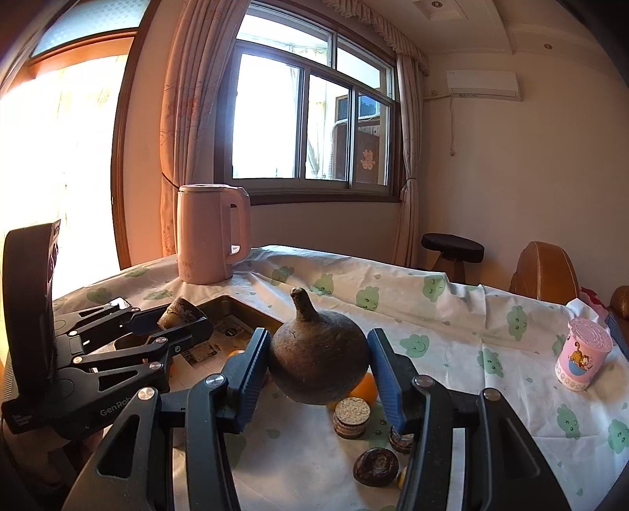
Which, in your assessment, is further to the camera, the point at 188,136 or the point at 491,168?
the point at 491,168

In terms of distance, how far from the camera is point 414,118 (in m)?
1.849

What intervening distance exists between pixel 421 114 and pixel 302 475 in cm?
269.4

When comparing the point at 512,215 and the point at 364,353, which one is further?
the point at 512,215

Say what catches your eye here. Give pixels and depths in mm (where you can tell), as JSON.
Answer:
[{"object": "pink cup", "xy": [583, 354]}, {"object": "pointed stem", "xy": [304, 306], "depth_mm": 101}]

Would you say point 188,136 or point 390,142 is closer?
point 188,136

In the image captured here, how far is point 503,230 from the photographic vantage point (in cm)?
177.6

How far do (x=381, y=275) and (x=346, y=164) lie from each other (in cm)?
163.2

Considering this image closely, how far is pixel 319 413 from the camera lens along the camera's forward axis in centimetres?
21.4

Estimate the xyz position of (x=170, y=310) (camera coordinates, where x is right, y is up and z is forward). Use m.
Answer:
(-0.110, -0.030, 0.156)

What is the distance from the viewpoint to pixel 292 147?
1.460 m

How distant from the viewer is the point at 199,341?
0.153 meters

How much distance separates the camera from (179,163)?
86.2 cm

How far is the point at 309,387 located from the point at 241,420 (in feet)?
0.117

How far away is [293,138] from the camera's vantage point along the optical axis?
143.6cm

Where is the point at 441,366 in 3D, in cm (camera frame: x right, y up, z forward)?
(16.6, -12.7, 27.3)

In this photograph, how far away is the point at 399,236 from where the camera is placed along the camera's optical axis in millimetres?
2300

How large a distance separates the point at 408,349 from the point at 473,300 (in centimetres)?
16.1
